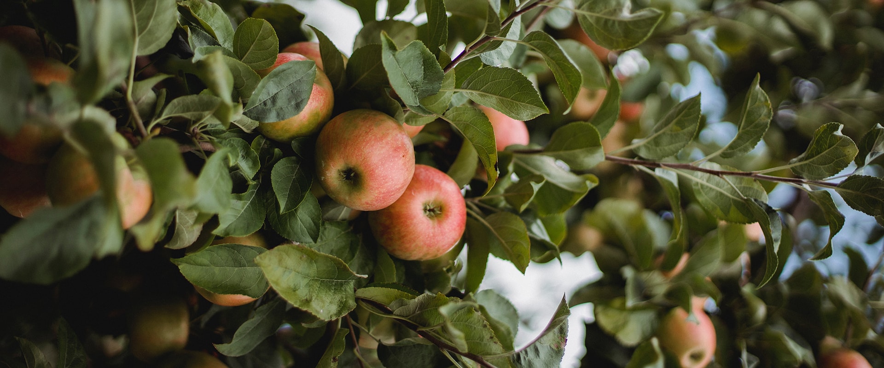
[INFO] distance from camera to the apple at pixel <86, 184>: 312 mm.
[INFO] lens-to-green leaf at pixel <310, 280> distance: 417 mm.
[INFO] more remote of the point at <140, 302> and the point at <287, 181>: The point at <140, 302>.
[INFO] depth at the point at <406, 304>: 432 mm.
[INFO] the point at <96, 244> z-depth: 278 mm.
